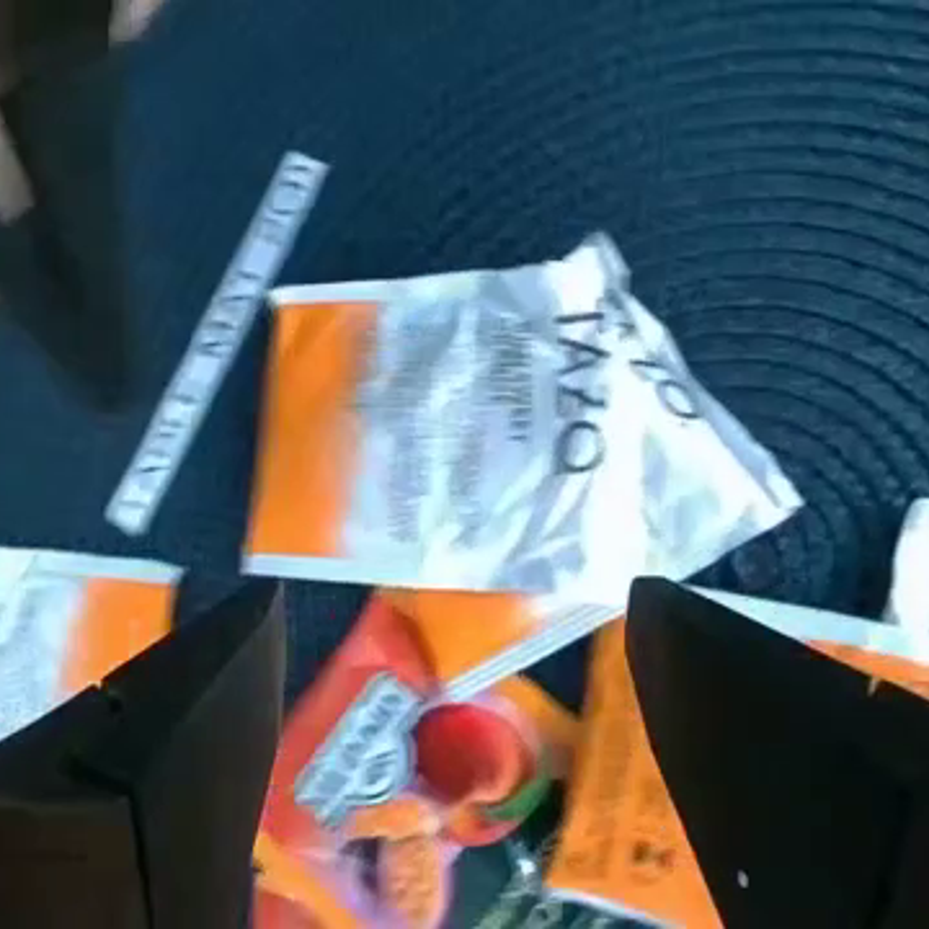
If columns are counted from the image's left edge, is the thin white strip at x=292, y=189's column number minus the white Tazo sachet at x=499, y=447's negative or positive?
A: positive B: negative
B
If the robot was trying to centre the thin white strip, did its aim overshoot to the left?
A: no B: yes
A
